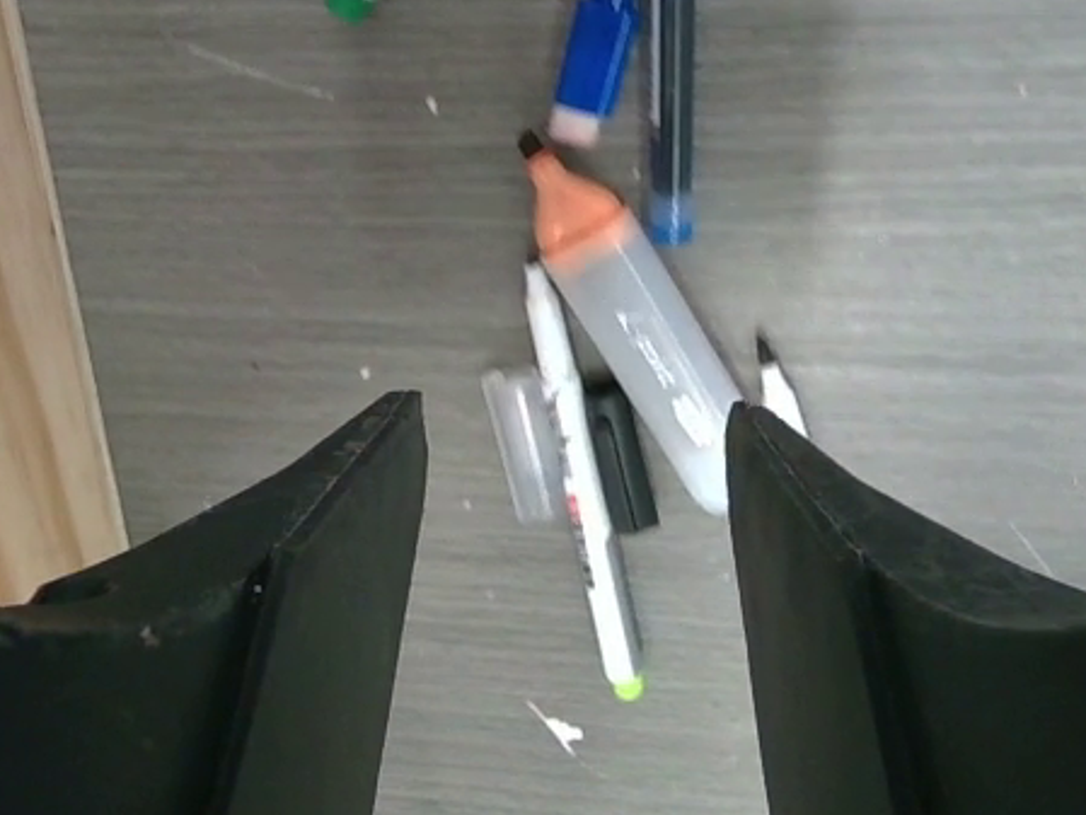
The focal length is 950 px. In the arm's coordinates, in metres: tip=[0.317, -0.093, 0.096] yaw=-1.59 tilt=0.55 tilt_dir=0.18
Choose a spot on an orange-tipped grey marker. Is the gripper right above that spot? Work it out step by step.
Orange-tipped grey marker: pixel (610, 276)
Spot straight below the gripper: (610, 281)
Error right in the image: about 0.000 m
Error up in the image: about 0.001 m
Image right, in the arm's axes = (cos(yaw), sin(yaw)) = (cos(-1.59), sin(-1.59)) = (-0.019, -1.000)
Image up, in the arm's axes = (-sin(yaw), cos(yaw)) = (1.000, -0.019)
Move = error right * image right + error up * image up = 0.000 * (-0.019, -1.000) + 0.001 * (1.000, -0.019) = (0.001, 0.000) m
Target = tip + move = (0.317, -0.093) + (0.001, 0.000) = (0.318, -0.093) m
Distance to move = sqrt(0.001^2 + 0.000^2) = 0.001 m
Lined up (within 0.02 m)? 0.001 < 0.02, so yes
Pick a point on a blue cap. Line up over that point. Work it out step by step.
Blue cap: pixel (603, 30)
Spot straight below the gripper: (610, 281)
Error right in the image: about -0.003 m
Error up in the image: about 0.054 m
Image right, in the arm's axes = (cos(yaw), sin(yaw)) = (cos(-1.59), sin(-1.59)) = (-0.019, -1.000)
Image up, in the arm's axes = (-sin(yaw), cos(yaw)) = (1.000, -0.019)
Move = error right * image right + error up * image up = -0.003 * (-0.019, -1.000) + 0.054 * (1.000, -0.019) = (0.054, 0.002) m
Target = tip + move = (0.317, -0.093) + (0.054, 0.002) = (0.371, -0.091) m
Distance to move = sqrt(0.054^2 + 0.002^2) = 0.054 m
Lined up before the move (within 0.02 m)? 0.054 >= 0.02, so no
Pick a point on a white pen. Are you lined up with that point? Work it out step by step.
White pen: pixel (598, 550)
Spot straight below the gripper: (610, 281)
Error right in the image: about -0.002 m
Error up in the image: about -0.076 m
Image right, in the arm's axes = (cos(yaw), sin(yaw)) = (cos(-1.59), sin(-1.59)) = (-0.019, -1.000)
Image up, in the arm's axes = (-sin(yaw), cos(yaw)) = (1.000, -0.019)
Move = error right * image right + error up * image up = -0.002 * (-0.019, -1.000) + (-0.076) * (1.000, -0.019) = (-0.076, 0.003) m
Target = tip + move = (0.317, -0.093) + (-0.076, 0.003) = (0.241, -0.090) m
Distance to move = sqrt((-0.076)^2 + 0.003^2) = 0.076 m
Lined up (within 0.02 m)? 0.076 >= 0.02, so no
